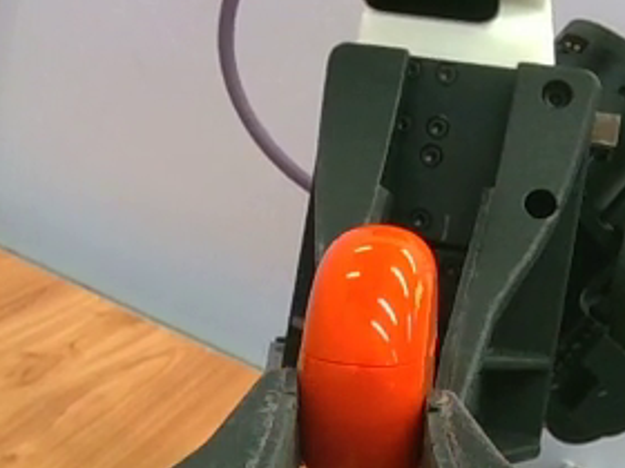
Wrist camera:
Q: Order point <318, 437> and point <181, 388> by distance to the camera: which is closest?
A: point <318, 437>
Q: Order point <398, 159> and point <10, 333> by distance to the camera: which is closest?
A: point <398, 159>
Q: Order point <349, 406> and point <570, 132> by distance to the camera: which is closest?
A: point <349, 406>
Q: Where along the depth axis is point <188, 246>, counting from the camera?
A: 0.916 meters
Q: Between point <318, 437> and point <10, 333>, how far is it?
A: 0.652 meters
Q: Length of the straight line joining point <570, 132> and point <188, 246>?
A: 0.726 meters
